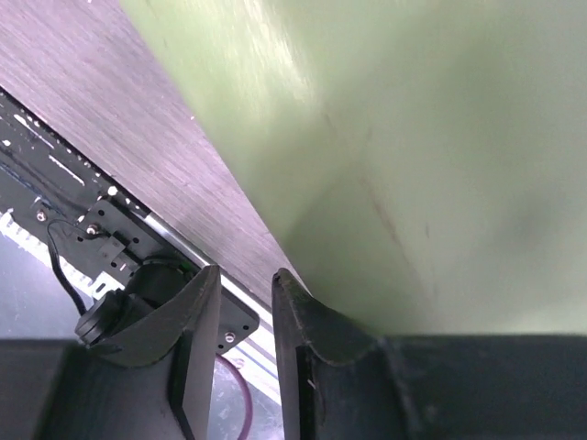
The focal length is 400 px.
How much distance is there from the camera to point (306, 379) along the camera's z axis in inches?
2.58

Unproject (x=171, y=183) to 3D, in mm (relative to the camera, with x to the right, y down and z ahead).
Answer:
(-107, -32, 341)

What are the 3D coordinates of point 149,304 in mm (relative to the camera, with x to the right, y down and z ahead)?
(-116, 68, 307)

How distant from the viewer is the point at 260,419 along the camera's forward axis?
0.47 meters

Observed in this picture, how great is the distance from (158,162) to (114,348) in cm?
28.7

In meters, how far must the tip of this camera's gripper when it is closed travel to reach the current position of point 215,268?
0.01

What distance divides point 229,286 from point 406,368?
0.37 meters

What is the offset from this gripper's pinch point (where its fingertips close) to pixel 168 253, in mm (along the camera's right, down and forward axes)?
(-100, 12, 218)

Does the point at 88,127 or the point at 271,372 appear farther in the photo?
the point at 271,372

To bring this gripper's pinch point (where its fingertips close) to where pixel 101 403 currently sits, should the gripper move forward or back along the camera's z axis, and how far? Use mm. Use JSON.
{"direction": "back", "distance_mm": 106}

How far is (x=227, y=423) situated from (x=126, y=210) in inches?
11.81

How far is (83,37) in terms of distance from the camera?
28.7 centimetres

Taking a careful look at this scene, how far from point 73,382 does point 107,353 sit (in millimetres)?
30

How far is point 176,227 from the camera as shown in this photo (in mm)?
362

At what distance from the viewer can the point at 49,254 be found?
0.38 meters

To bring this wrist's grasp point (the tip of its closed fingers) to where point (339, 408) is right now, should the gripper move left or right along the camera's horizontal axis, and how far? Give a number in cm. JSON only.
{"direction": "right", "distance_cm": 2.5}

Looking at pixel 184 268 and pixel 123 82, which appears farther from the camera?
pixel 184 268

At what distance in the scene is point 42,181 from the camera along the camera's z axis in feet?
1.12

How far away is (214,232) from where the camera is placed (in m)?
0.36

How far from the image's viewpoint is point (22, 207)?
1.158 ft

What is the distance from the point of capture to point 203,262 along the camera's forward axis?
14.88 inches

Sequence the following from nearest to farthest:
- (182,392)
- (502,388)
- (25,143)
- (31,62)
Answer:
(502,388)
(182,392)
(31,62)
(25,143)

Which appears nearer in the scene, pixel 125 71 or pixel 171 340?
pixel 171 340

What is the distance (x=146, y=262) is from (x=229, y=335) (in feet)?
0.39

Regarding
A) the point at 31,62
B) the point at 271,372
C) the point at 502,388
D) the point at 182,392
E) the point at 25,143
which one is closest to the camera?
the point at 502,388

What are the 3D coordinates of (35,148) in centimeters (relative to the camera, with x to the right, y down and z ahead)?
(-22.9, -6.3, 32.9)

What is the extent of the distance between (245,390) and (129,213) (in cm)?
24.4
